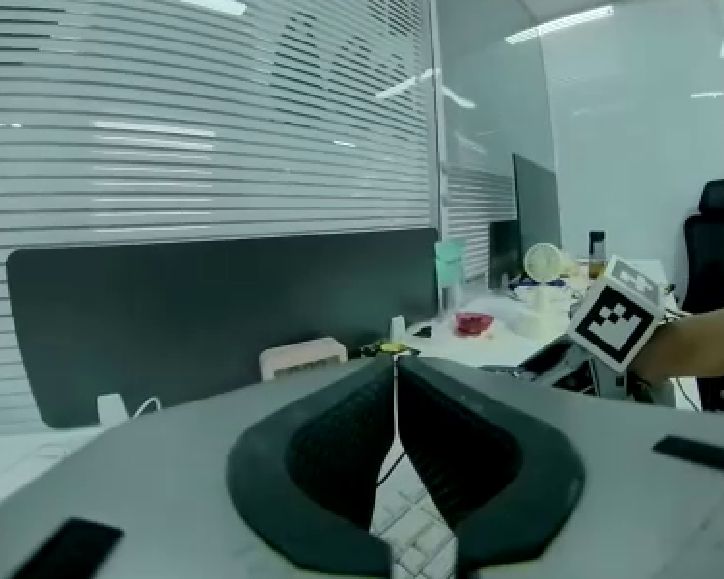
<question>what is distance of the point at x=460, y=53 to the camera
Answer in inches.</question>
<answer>About 29.7 inches</answer>
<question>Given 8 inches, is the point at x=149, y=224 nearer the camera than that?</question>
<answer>No</answer>
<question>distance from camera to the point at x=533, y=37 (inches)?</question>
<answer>About 47.2 inches</answer>
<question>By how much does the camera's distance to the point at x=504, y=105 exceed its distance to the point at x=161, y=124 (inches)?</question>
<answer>About 25.1 inches</answer>
